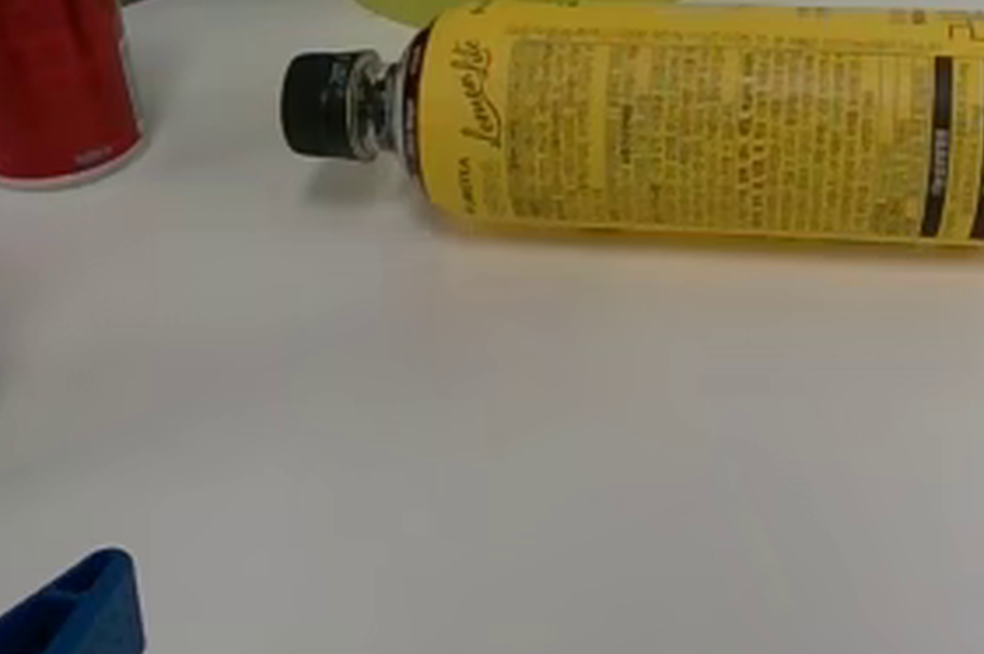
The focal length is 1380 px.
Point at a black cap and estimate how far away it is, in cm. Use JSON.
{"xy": [327, 106], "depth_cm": 38.8}
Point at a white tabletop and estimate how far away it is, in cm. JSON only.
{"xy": [660, 522], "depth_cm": 29.9}
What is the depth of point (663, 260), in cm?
38.5
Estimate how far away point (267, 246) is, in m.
0.394
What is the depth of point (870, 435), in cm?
32.3
